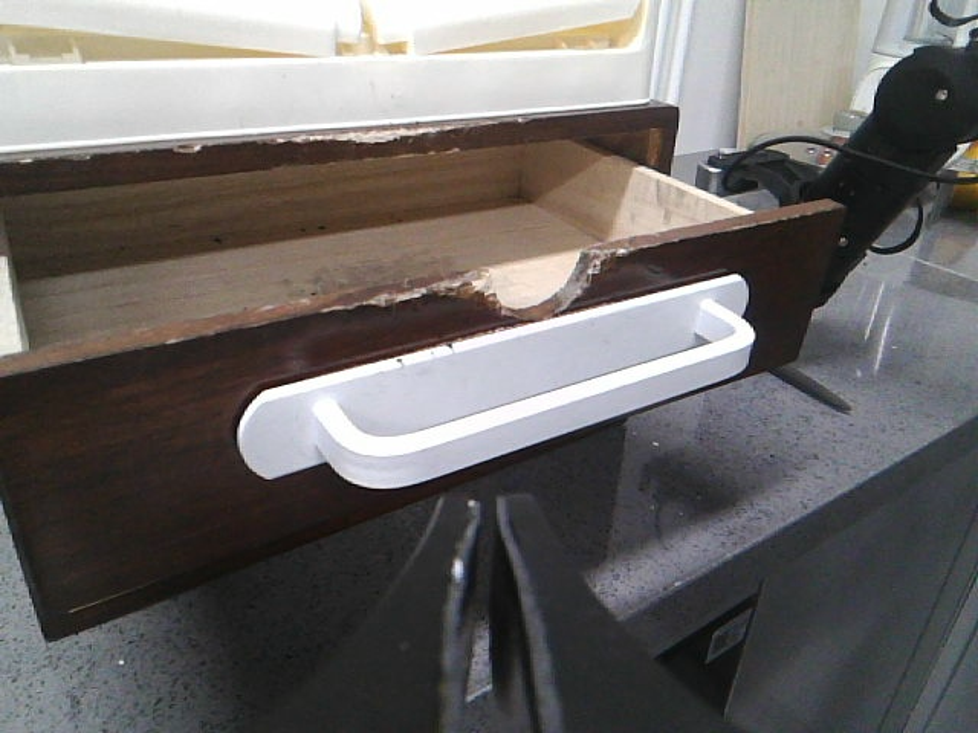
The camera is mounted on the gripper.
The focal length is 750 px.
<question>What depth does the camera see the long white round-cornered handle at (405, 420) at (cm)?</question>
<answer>23.5 cm</answer>
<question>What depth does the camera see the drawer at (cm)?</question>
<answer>34.9 cm</answer>
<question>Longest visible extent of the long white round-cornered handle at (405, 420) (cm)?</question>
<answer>18.0 cm</answer>
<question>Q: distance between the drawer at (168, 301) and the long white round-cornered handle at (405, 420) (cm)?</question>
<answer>17.2 cm</answer>
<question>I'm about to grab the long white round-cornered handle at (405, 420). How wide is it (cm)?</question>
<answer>3.9 cm</answer>
